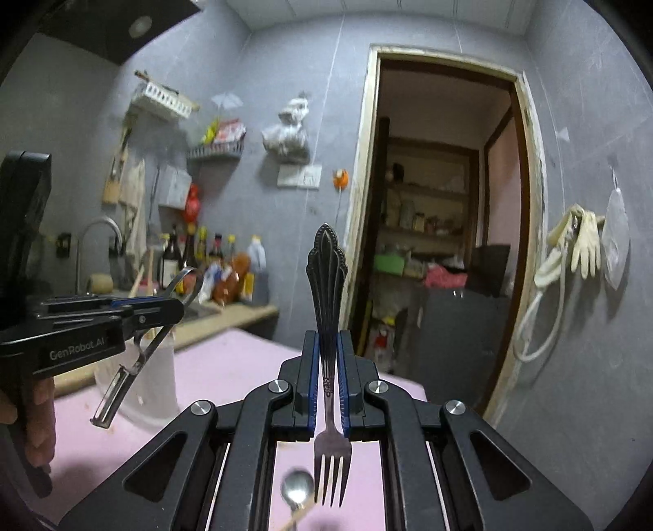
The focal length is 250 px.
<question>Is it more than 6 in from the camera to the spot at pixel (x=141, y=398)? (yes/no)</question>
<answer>Yes</answer>
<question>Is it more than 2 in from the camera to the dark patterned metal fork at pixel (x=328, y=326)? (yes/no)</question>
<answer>Yes</answer>
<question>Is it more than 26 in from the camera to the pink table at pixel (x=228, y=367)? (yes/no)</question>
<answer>No</answer>
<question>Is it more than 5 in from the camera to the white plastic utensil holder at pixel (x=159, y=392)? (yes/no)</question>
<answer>Yes</answer>
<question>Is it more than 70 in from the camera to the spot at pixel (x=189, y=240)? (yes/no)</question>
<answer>No</answer>
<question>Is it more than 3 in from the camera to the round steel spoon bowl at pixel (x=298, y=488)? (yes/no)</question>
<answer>Yes</answer>
